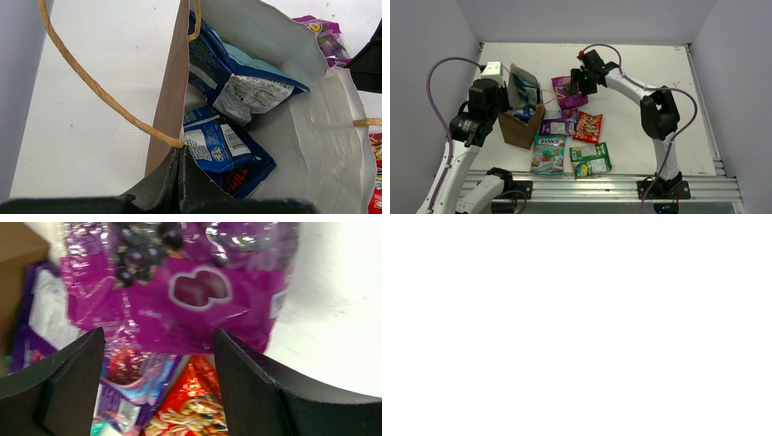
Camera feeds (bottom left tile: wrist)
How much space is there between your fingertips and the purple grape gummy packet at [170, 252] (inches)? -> about 1.7 in
